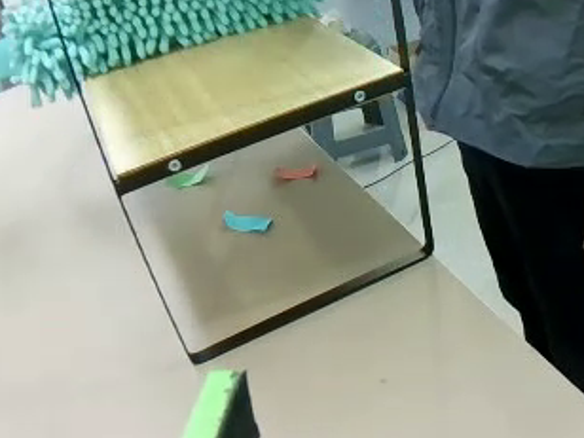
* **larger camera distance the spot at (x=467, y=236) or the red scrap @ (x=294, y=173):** the spot at (x=467, y=236)
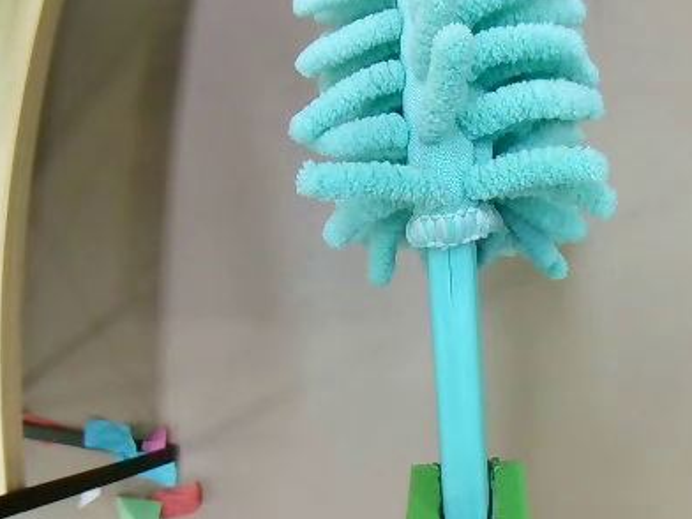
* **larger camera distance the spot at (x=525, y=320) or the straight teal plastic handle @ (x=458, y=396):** the spot at (x=525, y=320)
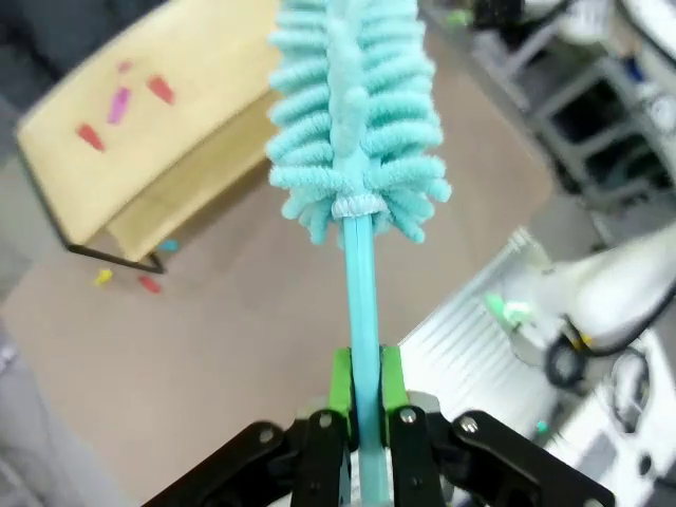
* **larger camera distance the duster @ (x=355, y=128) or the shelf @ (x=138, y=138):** the shelf
